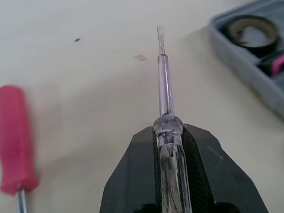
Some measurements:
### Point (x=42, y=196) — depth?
6 inches.

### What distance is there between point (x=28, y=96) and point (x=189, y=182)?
7 inches.

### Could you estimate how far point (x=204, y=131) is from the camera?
3 inches.

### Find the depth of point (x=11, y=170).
6 inches.

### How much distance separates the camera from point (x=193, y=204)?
3 inches.

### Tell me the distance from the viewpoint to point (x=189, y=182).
3 inches.

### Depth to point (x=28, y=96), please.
8 inches.

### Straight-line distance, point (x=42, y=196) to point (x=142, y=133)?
4 inches.

